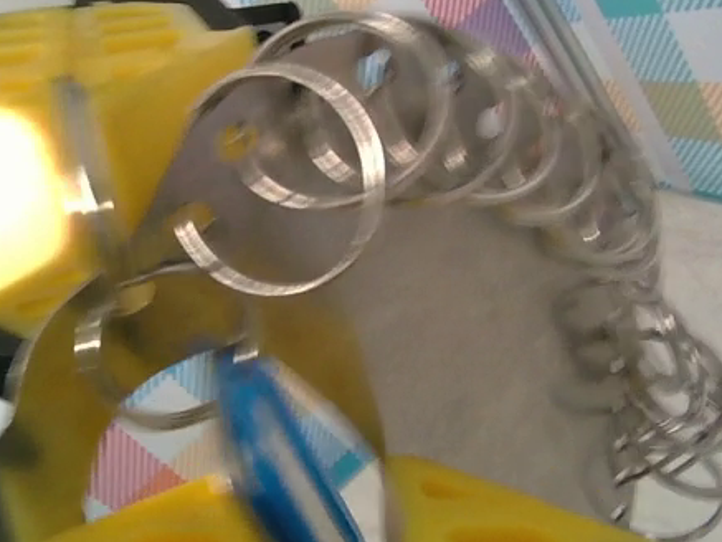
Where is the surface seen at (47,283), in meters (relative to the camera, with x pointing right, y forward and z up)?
(-0.034, 0.068, -0.001)

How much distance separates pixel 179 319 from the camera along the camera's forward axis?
75 mm

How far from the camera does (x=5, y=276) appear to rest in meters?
0.070

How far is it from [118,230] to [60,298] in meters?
0.014

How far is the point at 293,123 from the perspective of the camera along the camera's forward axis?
0.082 metres

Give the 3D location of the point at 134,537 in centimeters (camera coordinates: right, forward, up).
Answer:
(-2.4, 6.9, -2.9)

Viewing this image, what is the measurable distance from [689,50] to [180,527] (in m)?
0.753

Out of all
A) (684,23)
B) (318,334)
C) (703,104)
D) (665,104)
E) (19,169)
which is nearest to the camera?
(19,169)

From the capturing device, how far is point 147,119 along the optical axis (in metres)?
0.067

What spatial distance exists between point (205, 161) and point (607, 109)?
885 mm

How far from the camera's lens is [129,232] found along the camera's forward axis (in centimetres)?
6.5

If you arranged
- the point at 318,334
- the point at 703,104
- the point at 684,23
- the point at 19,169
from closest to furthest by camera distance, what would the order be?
the point at 19,169 → the point at 318,334 → the point at 684,23 → the point at 703,104

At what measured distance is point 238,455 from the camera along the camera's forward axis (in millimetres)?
72

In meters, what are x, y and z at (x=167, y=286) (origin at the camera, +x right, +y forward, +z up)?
(-0.023, 0.075, -0.002)

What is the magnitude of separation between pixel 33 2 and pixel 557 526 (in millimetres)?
139

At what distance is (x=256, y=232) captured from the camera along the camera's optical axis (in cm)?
7.7

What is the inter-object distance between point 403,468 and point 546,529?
0.020 metres

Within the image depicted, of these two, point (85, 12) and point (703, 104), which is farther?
point (703, 104)

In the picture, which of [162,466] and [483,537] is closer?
[483,537]

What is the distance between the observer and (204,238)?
7.1cm

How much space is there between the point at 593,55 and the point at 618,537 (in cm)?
84.3

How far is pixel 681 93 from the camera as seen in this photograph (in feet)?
2.422

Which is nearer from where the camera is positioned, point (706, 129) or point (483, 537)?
point (483, 537)
